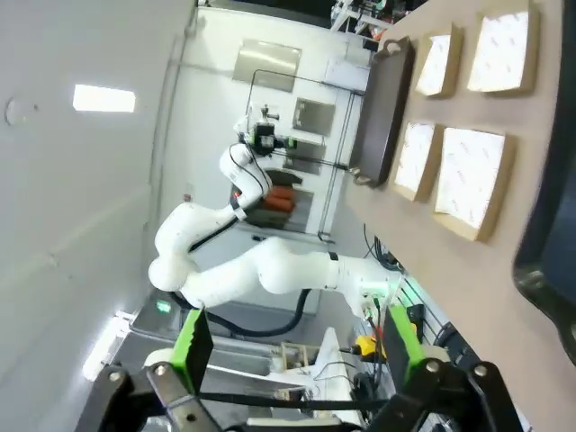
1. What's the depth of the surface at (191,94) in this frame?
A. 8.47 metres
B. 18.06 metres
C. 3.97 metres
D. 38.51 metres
C
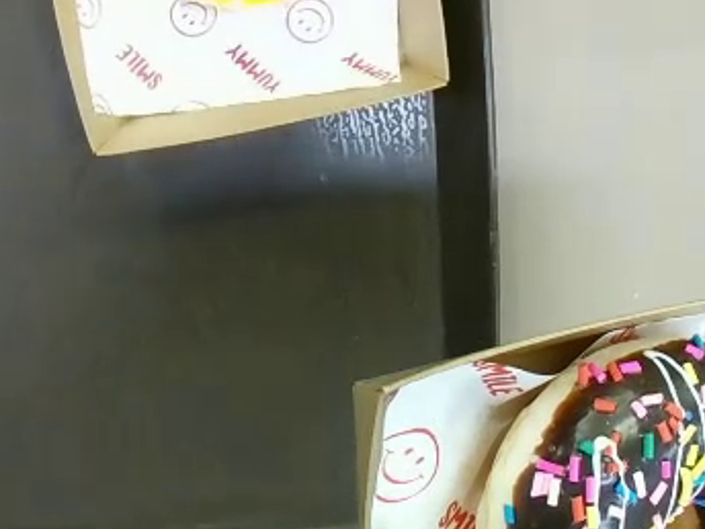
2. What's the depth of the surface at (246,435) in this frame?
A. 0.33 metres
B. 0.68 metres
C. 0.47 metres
A
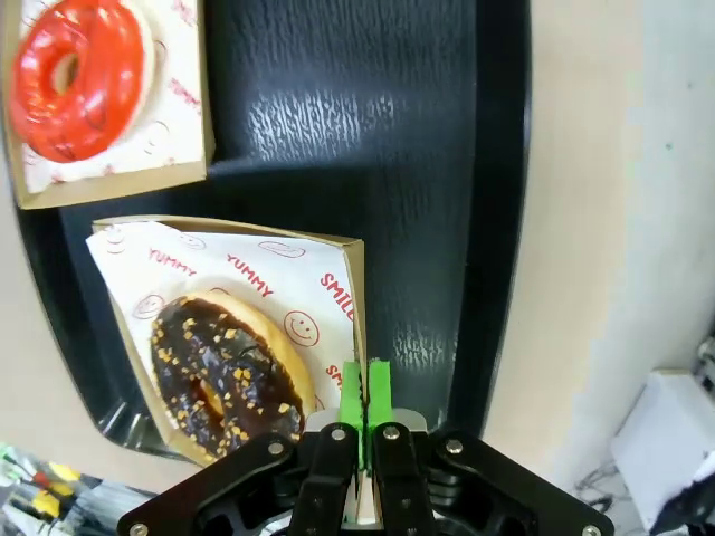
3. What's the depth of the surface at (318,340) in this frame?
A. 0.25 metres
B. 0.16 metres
B
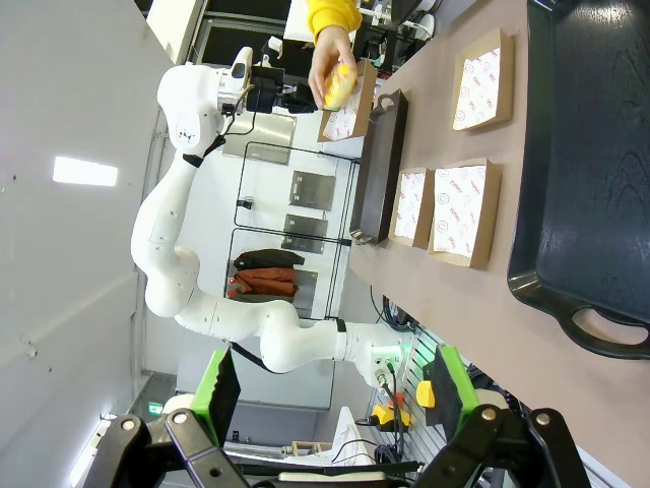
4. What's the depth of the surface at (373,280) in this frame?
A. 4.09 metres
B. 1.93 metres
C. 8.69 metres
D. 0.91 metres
D
